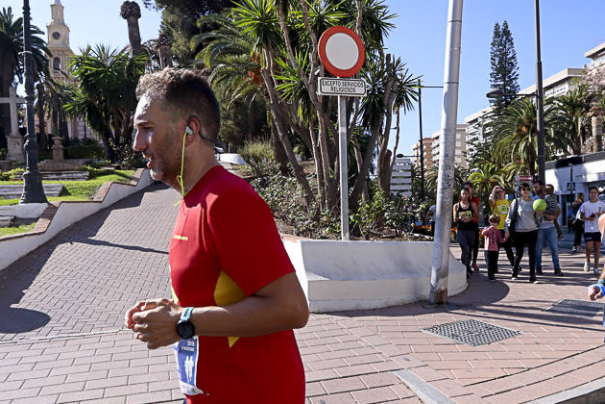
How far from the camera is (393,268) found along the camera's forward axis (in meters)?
7.68

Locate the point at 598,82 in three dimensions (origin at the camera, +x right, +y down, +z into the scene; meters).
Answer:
(25.92, -10.35, 47.07)

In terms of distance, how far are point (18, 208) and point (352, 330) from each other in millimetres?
11905

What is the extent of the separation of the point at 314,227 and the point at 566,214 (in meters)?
26.1

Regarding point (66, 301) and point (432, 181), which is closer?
point (66, 301)

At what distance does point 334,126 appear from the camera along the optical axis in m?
13.2

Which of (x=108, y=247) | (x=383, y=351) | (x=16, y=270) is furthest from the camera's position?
(x=108, y=247)

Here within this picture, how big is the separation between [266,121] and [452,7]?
2499 cm

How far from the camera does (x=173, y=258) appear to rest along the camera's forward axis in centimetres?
176

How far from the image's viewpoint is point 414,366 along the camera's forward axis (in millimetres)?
4743

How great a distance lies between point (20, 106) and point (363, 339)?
4632 centimetres

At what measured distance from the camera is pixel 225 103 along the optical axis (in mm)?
27263

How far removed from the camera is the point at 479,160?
1749 inches

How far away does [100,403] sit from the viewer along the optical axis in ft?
13.5

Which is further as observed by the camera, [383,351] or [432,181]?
[432,181]

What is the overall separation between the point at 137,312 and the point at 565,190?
1448 inches

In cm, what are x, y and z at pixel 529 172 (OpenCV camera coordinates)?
(1512, -190, 3552)

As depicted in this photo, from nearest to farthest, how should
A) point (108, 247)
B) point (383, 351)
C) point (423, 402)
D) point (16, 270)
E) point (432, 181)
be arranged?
point (423, 402)
point (383, 351)
point (16, 270)
point (108, 247)
point (432, 181)

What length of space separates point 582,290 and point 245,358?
824cm

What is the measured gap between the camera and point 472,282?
972 centimetres

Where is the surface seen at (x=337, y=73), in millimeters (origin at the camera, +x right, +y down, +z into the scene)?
(493, -1725, 7498)

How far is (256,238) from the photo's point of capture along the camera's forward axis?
1.57m
